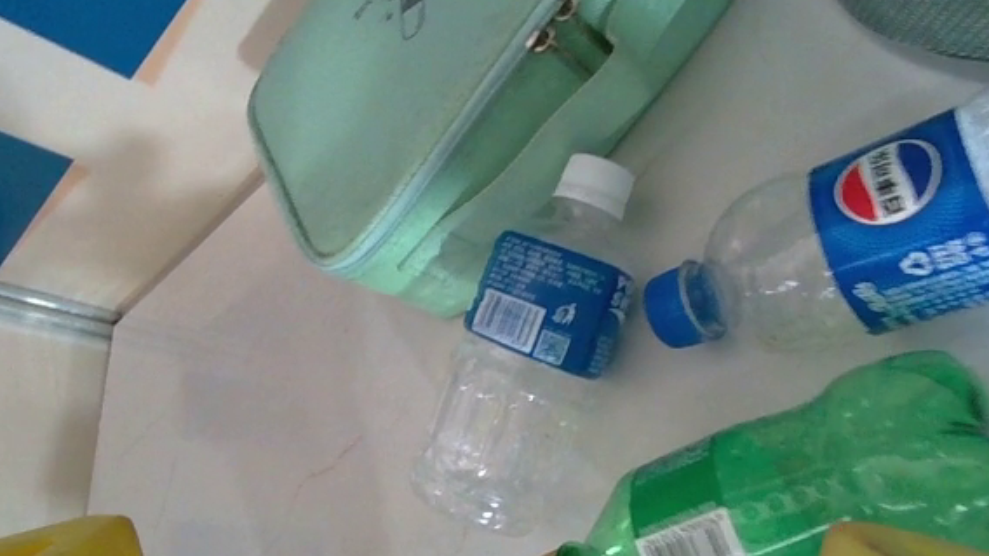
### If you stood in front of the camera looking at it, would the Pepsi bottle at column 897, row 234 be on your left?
Yes

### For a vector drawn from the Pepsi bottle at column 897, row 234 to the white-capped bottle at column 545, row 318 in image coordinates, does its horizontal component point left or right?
Left

